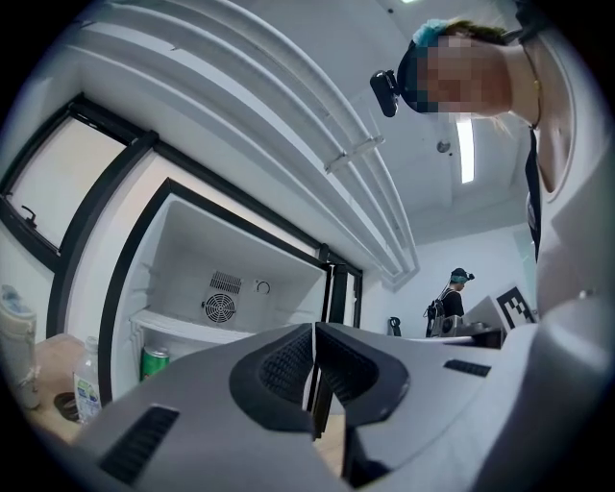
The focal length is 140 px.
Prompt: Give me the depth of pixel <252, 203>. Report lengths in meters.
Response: About 1.0 metres.

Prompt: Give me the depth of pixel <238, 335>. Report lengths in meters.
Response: It's about 0.3 metres away.

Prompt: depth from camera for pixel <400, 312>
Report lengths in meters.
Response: Roughly 2.2 metres from the viewpoint.

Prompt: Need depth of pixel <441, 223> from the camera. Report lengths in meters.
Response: About 2.3 metres.

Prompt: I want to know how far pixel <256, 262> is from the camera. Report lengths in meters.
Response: 0.4 metres from the camera.

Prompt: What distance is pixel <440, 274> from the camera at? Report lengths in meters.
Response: That's 2.0 metres.

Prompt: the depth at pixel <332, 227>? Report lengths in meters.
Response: 1.2 metres from the camera.

